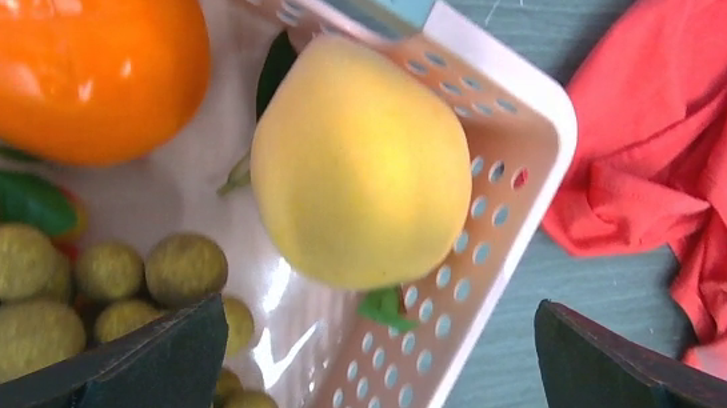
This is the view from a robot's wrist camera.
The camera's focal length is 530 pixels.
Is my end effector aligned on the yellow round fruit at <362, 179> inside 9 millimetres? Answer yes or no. No
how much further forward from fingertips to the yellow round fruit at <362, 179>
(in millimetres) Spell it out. Thirty-two millimetres
